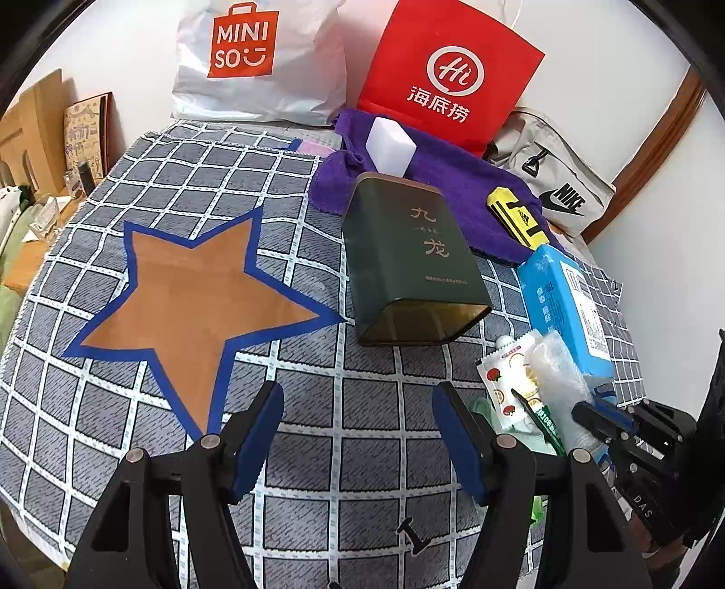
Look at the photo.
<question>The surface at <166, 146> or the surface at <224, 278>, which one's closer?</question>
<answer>the surface at <224, 278></answer>
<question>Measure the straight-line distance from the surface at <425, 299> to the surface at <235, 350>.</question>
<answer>11.6 cm</answer>
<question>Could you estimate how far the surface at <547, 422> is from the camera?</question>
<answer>17.4 cm</answer>
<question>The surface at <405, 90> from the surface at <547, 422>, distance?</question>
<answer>43.8 cm</answer>
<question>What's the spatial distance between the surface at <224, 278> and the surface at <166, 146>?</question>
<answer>22.0 cm</answer>
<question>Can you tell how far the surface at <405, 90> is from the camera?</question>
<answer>30.2 cm</answer>
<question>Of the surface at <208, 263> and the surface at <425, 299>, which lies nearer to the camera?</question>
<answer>the surface at <425, 299></answer>
